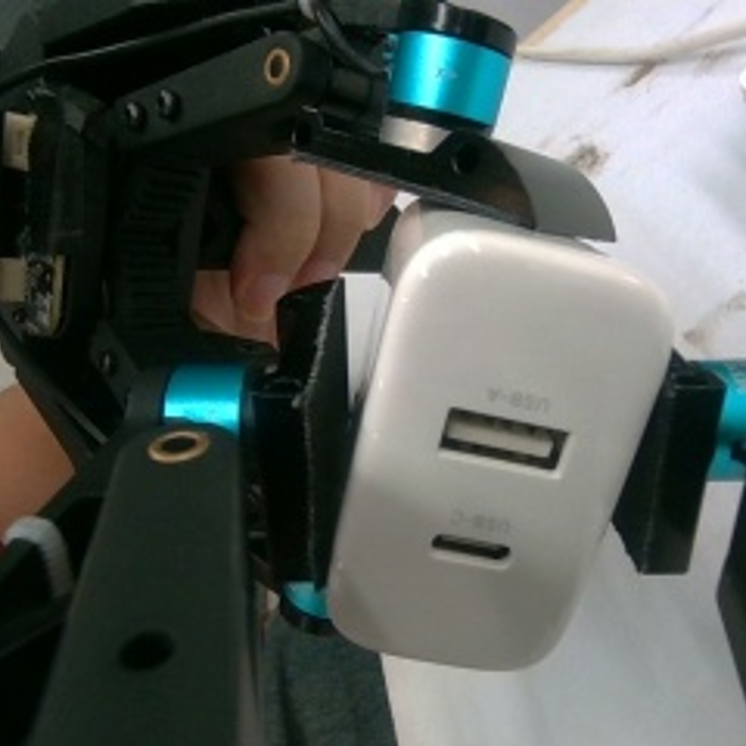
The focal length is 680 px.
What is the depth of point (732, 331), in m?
0.210
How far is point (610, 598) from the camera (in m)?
0.181
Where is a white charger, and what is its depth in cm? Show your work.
Pixel: (514, 380)
Endpoints: (363, 418), (623, 479)
Span in the image = √((623 − 363)² + (479 − 418)²) = 267 px
Physical span ≈ 3.4 cm
Distance = focal length × physical span / span in the image = 680 × 3.4 / 267 = 8.7 cm
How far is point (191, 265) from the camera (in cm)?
14.9
